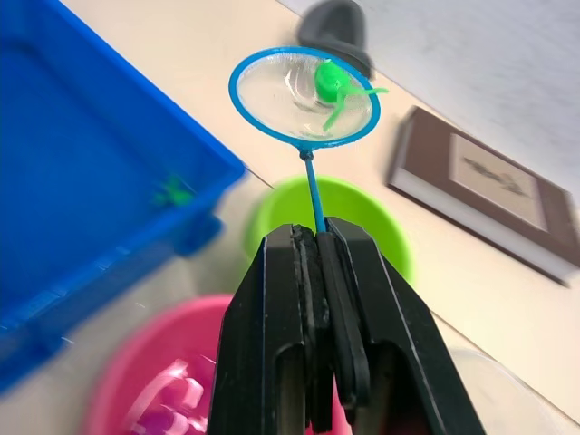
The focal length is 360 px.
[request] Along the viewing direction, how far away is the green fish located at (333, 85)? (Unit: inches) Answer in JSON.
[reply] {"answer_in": 7.3}
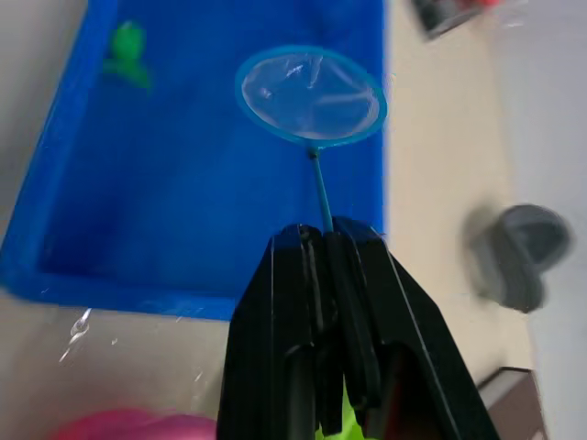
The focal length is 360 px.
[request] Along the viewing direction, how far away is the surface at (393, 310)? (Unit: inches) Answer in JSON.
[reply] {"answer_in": 2.4}
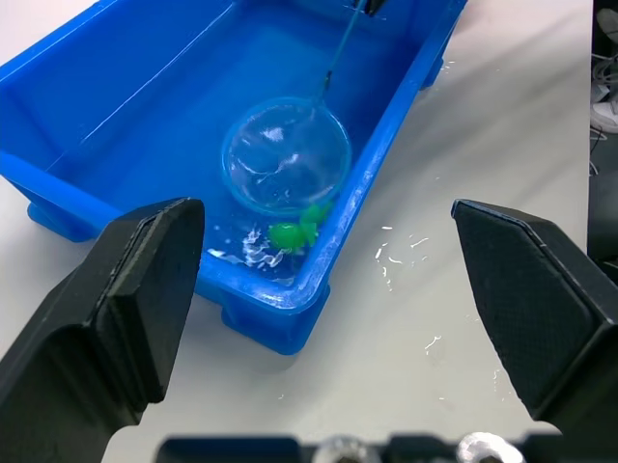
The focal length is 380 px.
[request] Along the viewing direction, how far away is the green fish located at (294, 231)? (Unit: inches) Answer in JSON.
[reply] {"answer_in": 8.7}
